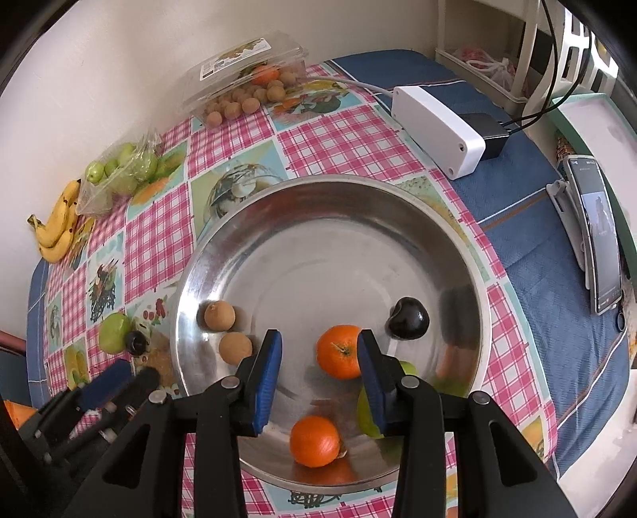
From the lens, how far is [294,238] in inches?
8.19

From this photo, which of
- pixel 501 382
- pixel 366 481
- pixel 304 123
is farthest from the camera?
pixel 304 123

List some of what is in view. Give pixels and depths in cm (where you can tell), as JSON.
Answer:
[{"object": "round shiny steel bowl", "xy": [223, 247], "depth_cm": 19.8}, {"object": "dark glossy plum", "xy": [409, 319], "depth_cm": 15.2}, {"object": "smooth green fruit", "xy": [368, 414]}]

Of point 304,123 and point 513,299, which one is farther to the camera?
point 304,123

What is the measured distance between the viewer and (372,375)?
8.6 centimetres

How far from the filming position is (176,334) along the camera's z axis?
6.69 inches

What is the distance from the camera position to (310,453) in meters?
0.122

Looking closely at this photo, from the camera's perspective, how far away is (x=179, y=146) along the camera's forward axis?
31.1 cm

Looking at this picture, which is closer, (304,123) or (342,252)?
(342,252)

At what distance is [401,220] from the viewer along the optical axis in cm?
17.9

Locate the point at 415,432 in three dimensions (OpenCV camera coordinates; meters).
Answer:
(0.027, 0.044, 0.053)

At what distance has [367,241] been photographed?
0.195m

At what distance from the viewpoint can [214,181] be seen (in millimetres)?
256

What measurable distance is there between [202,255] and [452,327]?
20.4 centimetres

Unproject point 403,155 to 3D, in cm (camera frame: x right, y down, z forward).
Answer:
(8.9, -12.2, 22.1)

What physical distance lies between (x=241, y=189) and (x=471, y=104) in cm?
33.7

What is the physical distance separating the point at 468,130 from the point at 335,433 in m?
0.268

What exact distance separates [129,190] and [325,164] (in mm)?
311
